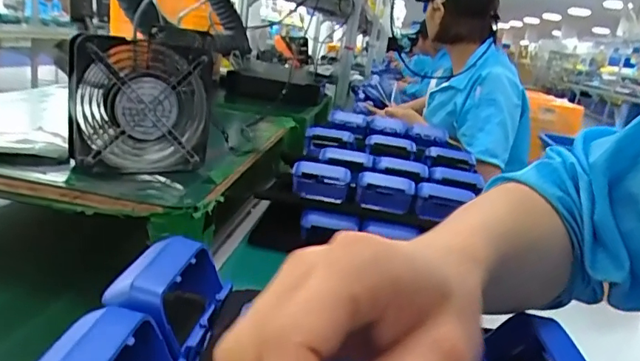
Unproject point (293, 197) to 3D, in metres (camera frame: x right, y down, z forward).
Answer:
(-0.040, 0.025, 0.755)

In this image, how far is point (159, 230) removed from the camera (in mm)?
509

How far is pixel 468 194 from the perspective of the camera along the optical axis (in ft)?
2.30

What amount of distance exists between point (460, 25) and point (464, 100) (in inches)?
9.04

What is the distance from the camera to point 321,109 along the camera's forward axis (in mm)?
1437

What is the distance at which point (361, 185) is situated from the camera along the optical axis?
0.69 metres

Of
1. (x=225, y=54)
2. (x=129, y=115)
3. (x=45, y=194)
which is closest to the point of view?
(x=45, y=194)

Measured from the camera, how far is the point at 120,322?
0.901ft

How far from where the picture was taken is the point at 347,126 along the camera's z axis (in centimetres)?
108.7

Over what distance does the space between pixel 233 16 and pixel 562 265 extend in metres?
1.72

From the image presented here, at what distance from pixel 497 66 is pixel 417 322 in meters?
1.13

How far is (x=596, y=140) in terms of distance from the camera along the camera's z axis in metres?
0.37

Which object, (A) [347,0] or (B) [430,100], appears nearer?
(B) [430,100]

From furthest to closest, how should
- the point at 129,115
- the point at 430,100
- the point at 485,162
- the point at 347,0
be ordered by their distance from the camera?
the point at 347,0
the point at 430,100
the point at 485,162
the point at 129,115

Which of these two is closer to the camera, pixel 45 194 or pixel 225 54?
pixel 45 194

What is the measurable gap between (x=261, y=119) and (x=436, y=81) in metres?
0.58

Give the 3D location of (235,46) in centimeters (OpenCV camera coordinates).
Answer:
(-26.2, -41.3, 154.3)

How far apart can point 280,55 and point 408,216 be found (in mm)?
1750

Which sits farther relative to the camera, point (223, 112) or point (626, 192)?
point (223, 112)

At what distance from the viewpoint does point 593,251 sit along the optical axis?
339mm

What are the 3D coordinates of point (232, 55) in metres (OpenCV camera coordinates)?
(-0.275, -0.394, 1.568)

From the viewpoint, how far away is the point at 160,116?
0.58 meters
